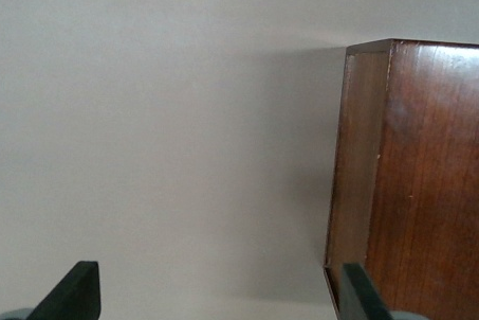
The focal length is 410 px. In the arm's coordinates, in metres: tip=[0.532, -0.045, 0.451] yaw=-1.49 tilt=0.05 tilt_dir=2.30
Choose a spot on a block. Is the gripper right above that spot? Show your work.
Block: at (457, 194)
Spot straight below the gripper: (252, 134)
Offset right in the picture ≈ 0.208 m
Offset up in the picture ≈ -0.034 m
Picture right, in the arm's axes = (cos(yaw), sin(yaw)) = (cos(-1.49), sin(-1.49)) = (0.081, -0.997)
Picture up, in the arm's axes = (-sin(yaw), cos(yaw)) = (0.997, 0.081)
Move = offset right × picture right + offset up × picture up = 0.208 × (0.081, -0.997) + (-0.034) × (0.997, 0.081) = (-0.017, -0.210) m
Target = tip + move = (0.532, -0.045) + (-0.017, -0.210) = (0.515, -0.255) m
Length of the move = √((-0.017)² + (-0.210)²) = 0.211 m
Lined up (within 0.02 m)? 0.211 ≥ 0.02, so no
